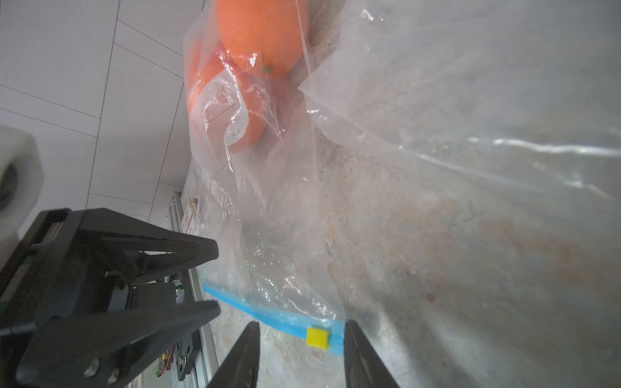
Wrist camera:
Q1. Which one's further back, the yellow slider at column 318, row 338 or the spot at column 129, row 202?
A1. In this photo, of the yellow slider at column 318, row 338 and the spot at column 129, row 202, the more distant one is the spot at column 129, row 202.

Q2. Between the yellow slider at column 318, row 338 and the spot at column 129, row 202, what's the distance?
A2. The distance of the yellow slider at column 318, row 338 from the spot at column 129, row 202 is about 23.5 inches.

Q3. Give me the range from the camera to the spot at column 517, row 231.
A3. From the viewpoint of this photo, the spot at column 517, row 231 is 3.3 inches away.

Q4. Checking: how far is the spot at column 559, row 291 from my camera right now?
A4. Relative to the camera, the spot at column 559, row 291 sits at a depth of 2.9 inches.

